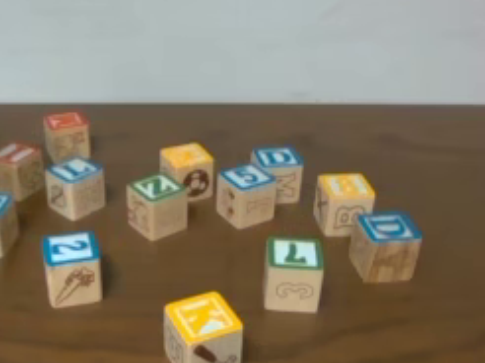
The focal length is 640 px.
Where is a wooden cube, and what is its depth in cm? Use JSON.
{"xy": [204, 330], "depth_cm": 30.4}
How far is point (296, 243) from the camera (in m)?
0.36
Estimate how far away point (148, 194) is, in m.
0.41
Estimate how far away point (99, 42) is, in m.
0.59
